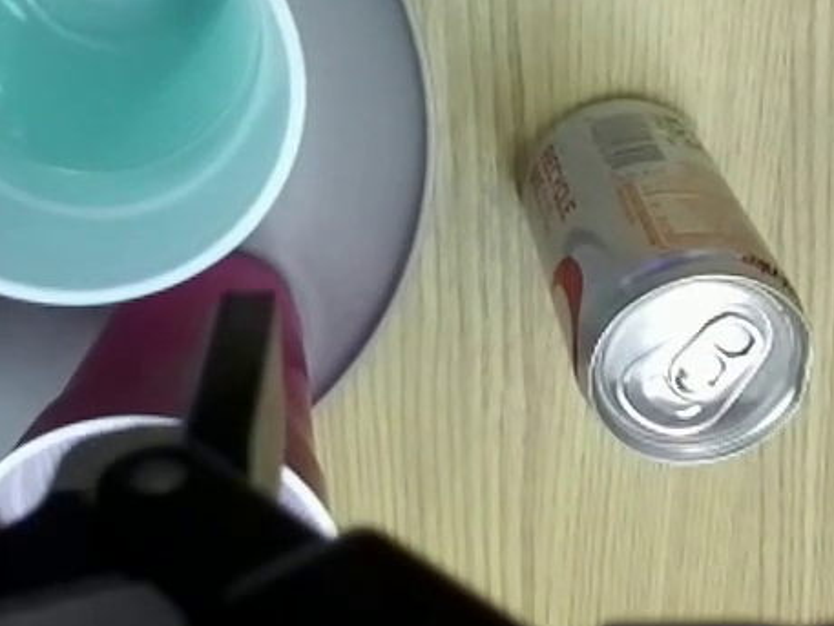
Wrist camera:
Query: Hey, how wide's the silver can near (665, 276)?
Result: 51 mm
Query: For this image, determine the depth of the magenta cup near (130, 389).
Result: 326 mm
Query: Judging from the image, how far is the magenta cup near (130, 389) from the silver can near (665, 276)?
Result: 131 mm
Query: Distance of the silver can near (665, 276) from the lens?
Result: 306 mm
